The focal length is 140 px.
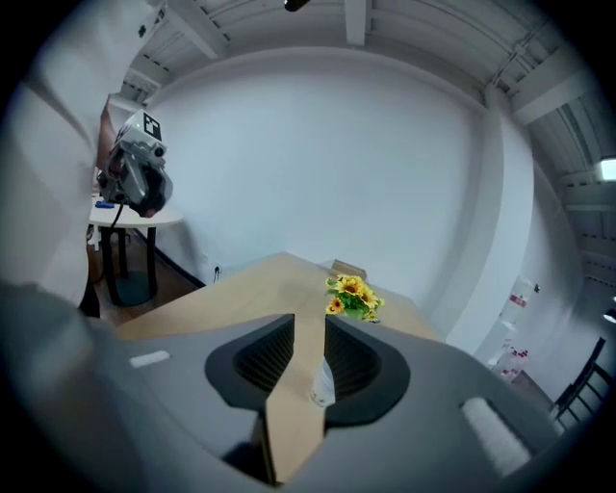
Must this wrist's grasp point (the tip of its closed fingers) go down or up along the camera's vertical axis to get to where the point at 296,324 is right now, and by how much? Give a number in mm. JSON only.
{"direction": "down", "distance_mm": 184}

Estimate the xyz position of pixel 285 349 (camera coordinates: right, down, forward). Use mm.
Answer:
(-18, 77, 93)

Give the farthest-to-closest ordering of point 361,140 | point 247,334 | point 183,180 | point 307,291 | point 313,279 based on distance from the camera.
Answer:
point 183,180 > point 361,140 > point 313,279 > point 307,291 > point 247,334

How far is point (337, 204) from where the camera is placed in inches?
36.78

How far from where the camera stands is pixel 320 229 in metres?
0.984

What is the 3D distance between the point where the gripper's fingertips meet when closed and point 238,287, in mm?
449

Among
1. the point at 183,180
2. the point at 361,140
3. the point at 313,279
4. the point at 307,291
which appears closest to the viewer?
the point at 307,291

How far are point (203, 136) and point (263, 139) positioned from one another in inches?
31.01

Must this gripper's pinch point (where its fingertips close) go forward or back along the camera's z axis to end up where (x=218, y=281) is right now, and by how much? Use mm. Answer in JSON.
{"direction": "forward", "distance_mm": 345}

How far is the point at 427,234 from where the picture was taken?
32.41 inches

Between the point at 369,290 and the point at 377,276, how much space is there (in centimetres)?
58.5

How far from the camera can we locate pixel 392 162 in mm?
808

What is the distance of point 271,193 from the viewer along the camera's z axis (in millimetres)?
1023

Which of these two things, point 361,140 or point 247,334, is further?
point 361,140

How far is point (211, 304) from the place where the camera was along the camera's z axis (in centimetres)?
34.4

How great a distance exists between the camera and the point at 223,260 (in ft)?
4.001

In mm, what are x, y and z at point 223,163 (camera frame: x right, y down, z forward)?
(-760, -724, 1076)

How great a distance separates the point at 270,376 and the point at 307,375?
258mm

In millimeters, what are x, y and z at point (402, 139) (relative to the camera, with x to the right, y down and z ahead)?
(637, -723, 759)

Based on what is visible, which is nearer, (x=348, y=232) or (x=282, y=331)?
(x=282, y=331)

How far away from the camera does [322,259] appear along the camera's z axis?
101.1 centimetres

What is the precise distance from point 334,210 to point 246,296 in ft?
2.432

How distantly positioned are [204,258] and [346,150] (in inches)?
62.37

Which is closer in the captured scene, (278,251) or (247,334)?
(247,334)

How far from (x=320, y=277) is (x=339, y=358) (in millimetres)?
720

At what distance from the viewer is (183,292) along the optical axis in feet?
3.903

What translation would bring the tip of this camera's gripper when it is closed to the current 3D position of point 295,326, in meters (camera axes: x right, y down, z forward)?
(-0.032, 0.185, 0.280)
